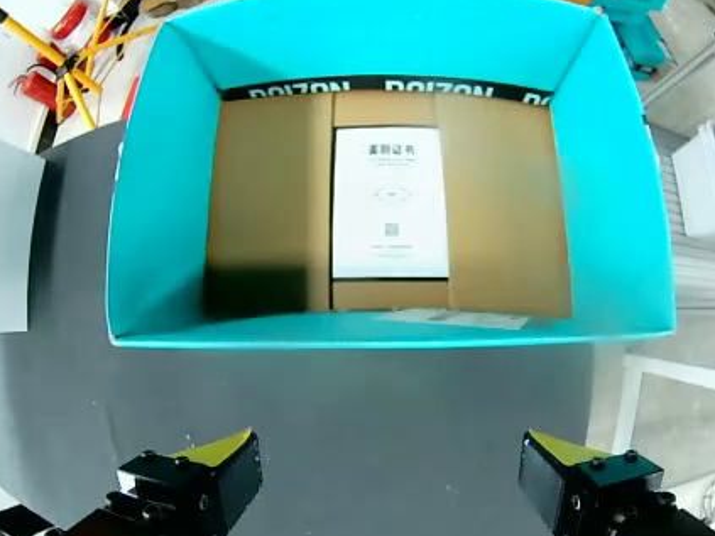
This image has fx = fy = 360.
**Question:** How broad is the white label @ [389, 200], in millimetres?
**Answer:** approx. 112 millimetres

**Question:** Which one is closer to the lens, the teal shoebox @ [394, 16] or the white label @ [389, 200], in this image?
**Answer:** the teal shoebox

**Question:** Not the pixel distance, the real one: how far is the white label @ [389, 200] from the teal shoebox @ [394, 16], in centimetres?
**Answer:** approx. 18.5 centimetres

